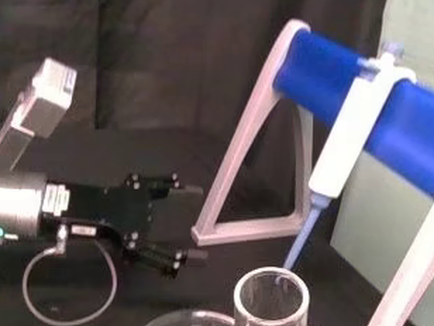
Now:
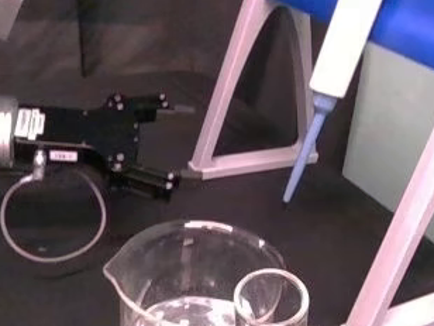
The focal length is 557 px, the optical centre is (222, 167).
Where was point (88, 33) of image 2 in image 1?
[104, 87]
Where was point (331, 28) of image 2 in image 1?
[331, 137]
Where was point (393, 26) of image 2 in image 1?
[385, 142]
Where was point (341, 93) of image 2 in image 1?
[336, 194]
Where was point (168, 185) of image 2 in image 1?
[176, 264]
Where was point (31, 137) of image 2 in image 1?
[57, 213]
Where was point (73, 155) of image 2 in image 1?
[93, 231]
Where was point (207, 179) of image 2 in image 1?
[209, 245]
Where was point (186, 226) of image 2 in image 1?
[193, 315]
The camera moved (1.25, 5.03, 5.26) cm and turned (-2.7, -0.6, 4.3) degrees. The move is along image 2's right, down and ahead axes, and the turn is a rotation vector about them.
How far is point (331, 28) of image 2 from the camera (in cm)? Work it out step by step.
In image 1: (331, 137)
Lens distortion: small
Corrected for the turn = (331, 137) rotated by (2.7, 0.6, -4.3) degrees = (334, 102)
Disparity in y = 102 − 28 = 74 px
Pixels from centre = 102 − 167 = -65 px
Depth = (focal length × move down − pixels from centre × move ahead) ÷ disparity = (557 × 5.03 − (-65) × 5.26) ÷ 74 = (2801.71 − (-341.9)) ÷ 74 = 3143.61 ÷ 74 = 42.5 cm
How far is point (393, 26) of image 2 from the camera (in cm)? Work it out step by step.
In image 1: (385, 142)
Lens distortion: small
Corrected for the turn = (385, 142) rotated by (2.7, 0.6, -4.3) degrees = (389, 103)
Disparity in y = 103 − 26 = 77 px
Pixels from centre = 103 − 167 = -64 px
Depth = (focal length × move down − pixels from centre × move ahead) ÷ disparity = (557 × 5.03 − (-64) × 5.26) ÷ 77 = (2801.71 − (-336.64)) ÷ 77 = 3138.35 ÷ 77 = 40.8 cm
